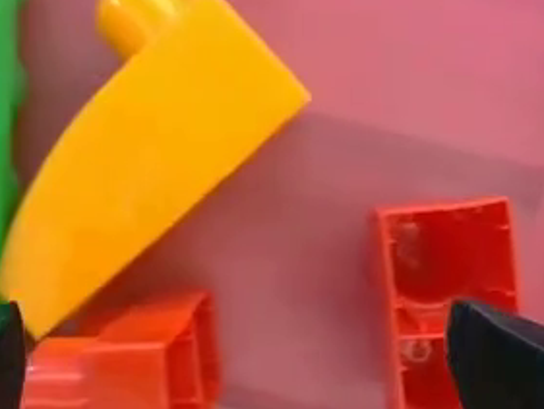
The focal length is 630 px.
Operator: Quick one: depth of pixel (57,326)?
Robot: 6.4 inches
Operator: From where this photo was taken, how far away is pixel (99,367)?
Robot: 5.1 inches
Operator: Tell me the distance from the viewpoint to pixel (148,20).
Robot: 6.3 inches
Operator: Which is further off, pixel (227,256) or pixel (248,59)?
Robot: pixel (227,256)
Operator: what is distance between pixel (227,256) and pixel (248,59)
Robot: 2.5 inches
Operator: What's the depth to pixel (157,150)?
Robot: 6.1 inches
